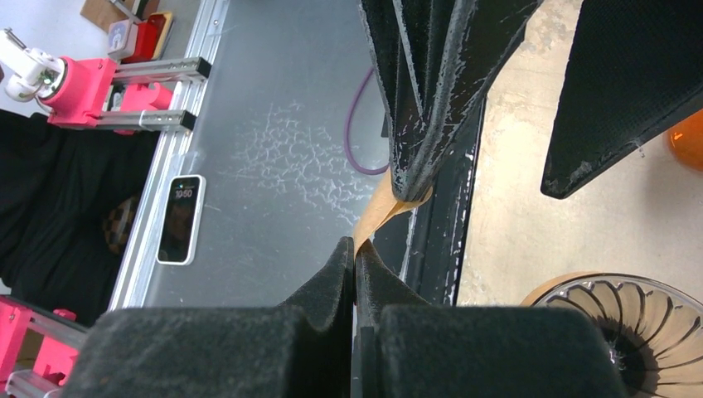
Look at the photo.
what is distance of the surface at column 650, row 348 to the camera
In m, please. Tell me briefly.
Roughly 0.223m.
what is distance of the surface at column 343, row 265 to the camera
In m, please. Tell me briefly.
Roughly 0.107m.
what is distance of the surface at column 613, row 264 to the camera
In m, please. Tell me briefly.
Roughly 0.365m.
